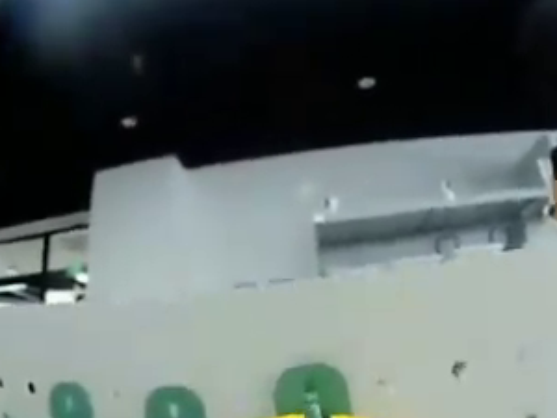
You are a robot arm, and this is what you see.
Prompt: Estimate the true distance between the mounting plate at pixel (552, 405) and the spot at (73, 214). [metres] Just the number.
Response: 3.91

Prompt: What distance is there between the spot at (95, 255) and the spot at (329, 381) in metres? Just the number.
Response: 2.93

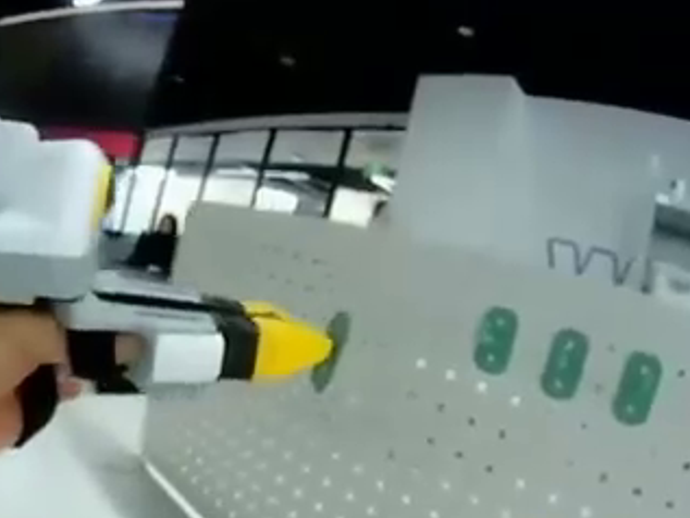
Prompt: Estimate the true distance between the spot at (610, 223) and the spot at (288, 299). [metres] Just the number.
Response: 2.52

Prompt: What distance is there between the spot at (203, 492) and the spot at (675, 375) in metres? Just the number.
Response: 0.48

